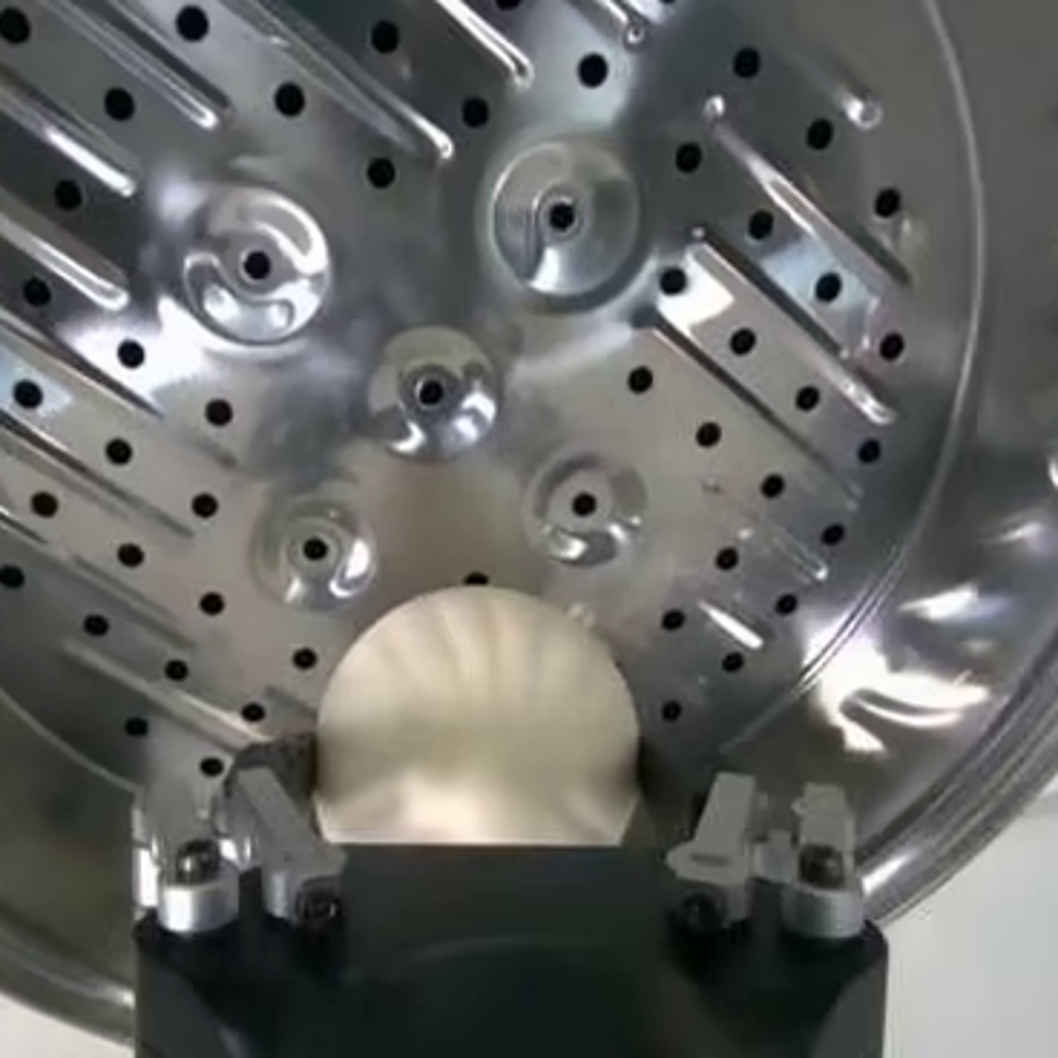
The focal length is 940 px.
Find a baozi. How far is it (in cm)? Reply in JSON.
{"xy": [481, 725], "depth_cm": 22.3}
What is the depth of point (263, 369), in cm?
23.1
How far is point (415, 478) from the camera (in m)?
0.25
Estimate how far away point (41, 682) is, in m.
0.26
